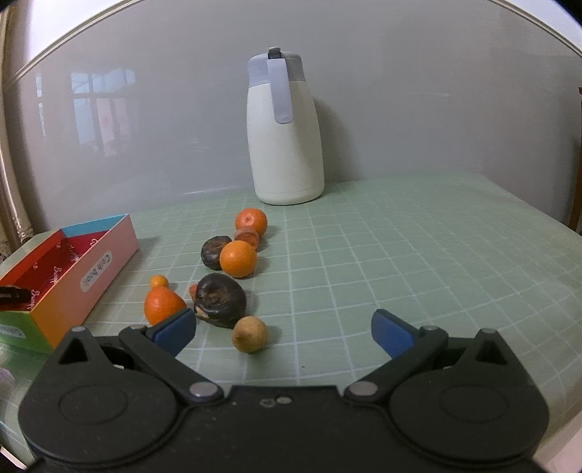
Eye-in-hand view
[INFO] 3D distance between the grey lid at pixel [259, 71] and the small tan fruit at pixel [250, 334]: 37.7 cm
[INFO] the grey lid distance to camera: 35.3 cm
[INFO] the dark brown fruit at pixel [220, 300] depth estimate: 20.7 cm
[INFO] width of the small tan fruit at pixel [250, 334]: 2.6 cm
